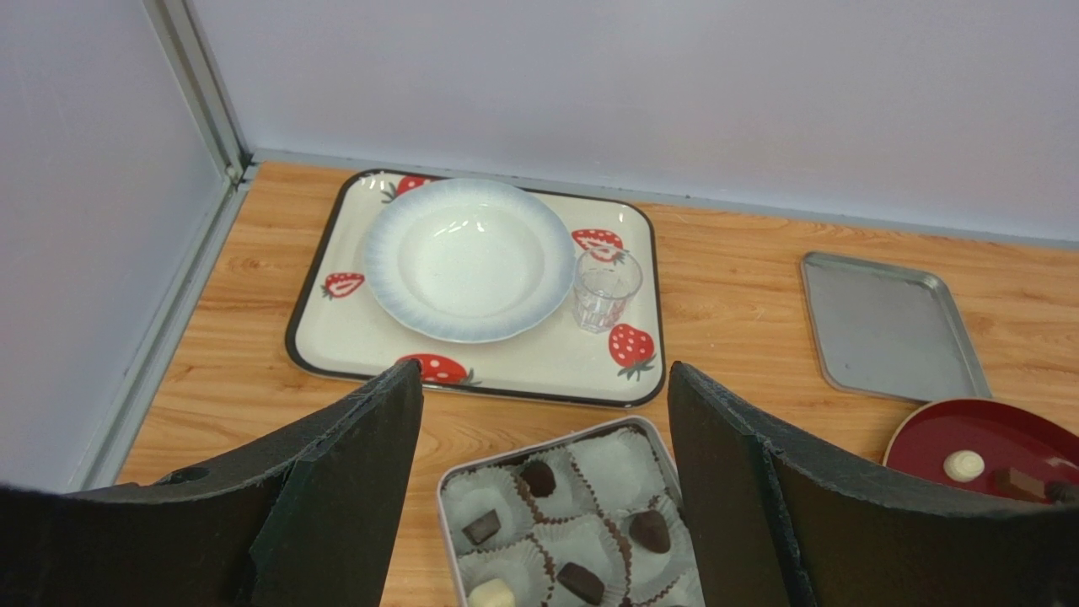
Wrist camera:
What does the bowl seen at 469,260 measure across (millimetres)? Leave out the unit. 205
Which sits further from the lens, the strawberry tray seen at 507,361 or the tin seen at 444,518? strawberry tray
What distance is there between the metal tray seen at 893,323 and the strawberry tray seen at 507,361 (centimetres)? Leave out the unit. 44.8
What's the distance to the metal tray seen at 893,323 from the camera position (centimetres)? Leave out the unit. 62.4
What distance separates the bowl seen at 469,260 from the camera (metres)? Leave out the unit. 0.570
